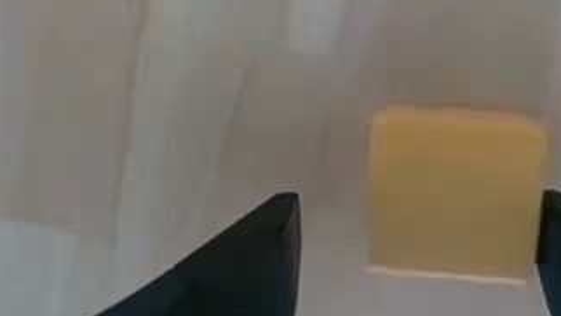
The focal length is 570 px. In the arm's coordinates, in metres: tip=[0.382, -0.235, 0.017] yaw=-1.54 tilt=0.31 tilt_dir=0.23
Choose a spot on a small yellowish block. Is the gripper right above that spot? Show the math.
Small yellowish block: at (457, 158)
Going straight down, the gripper lands at: (414, 227)
Error right in the image ≈ 0.006 m
Error up in the image ≈ 0.015 m
Image right, in the arm's axes = (cos(yaw), sin(yaw)) = (cos(-1.54), sin(-1.54)) = (0.031, -1.000)
Image up, in the arm's axes = (-sin(yaw), cos(yaw)) = (1.000, 0.031)
Move = error right × image right + error up × image up = 0.006 × (0.031, -1.000) + 0.015 × (1.000, 0.031) = (0.015, -0.006) m
Target = tip + move = (0.382, -0.235) + (0.015, -0.006) = (0.397, -0.241) m
Length of the move = √(0.015² + (-0.006)²) = 0.016 m
Lined up (within 0.02 m)? 0.016 < 0.02, so yes
